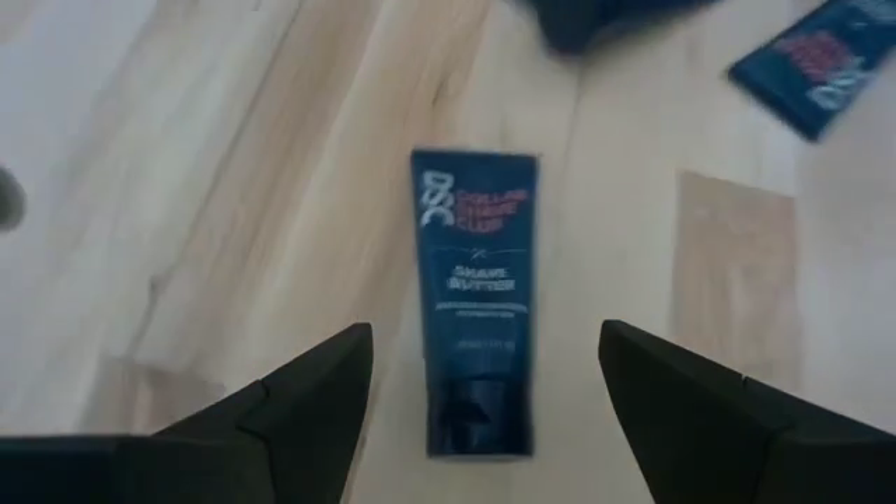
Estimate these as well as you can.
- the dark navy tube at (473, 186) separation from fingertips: 6.1 cm
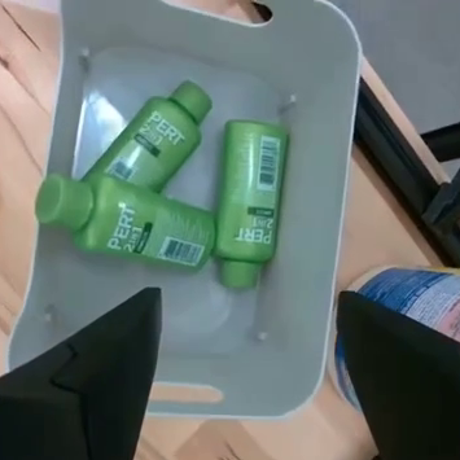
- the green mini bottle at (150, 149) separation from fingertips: 14.6 cm
